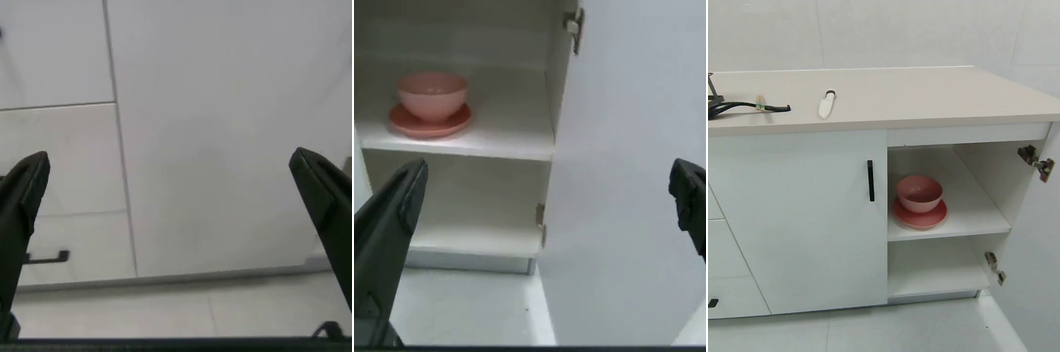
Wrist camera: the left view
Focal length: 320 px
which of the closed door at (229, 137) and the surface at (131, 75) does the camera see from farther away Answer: The closed door at (229, 137).
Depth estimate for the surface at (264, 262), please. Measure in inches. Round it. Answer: Approx. 29 in.
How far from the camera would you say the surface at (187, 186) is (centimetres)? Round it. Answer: Approx. 58 cm.
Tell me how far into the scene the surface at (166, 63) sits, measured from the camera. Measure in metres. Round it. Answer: Approx. 0.45 m.
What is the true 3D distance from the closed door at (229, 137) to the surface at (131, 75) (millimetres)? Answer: Approx. 186 mm.
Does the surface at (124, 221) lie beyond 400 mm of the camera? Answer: Yes.
